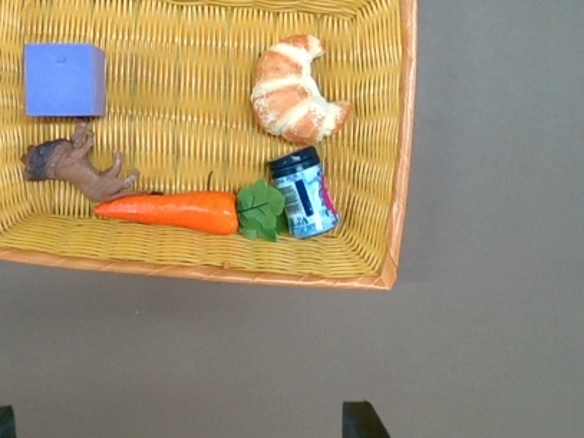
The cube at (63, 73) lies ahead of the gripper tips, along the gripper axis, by 34.2 cm.
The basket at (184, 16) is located 44.2 cm from the end effector's fingertips.
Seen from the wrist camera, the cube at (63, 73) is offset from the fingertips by 12.2 cm left.
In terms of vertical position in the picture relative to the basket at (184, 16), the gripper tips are further down.
